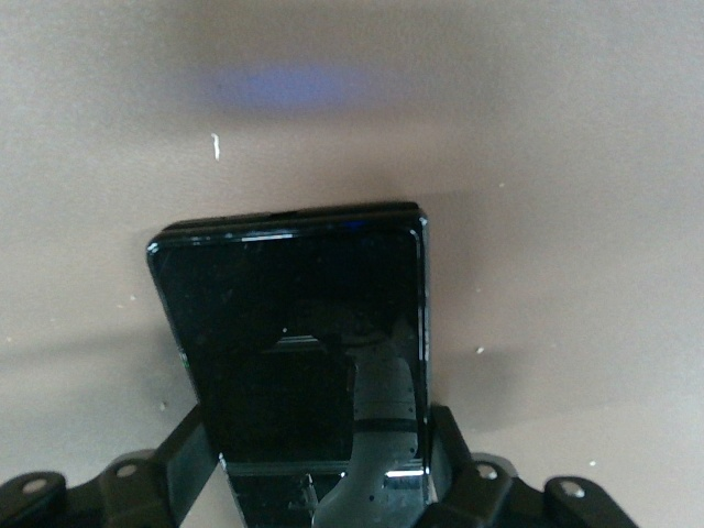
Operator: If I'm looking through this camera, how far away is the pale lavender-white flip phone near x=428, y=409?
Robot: not in frame
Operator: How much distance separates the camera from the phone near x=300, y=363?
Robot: 4.9 in
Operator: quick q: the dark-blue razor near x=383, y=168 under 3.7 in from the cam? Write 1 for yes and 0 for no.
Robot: no dark-blue razor in view
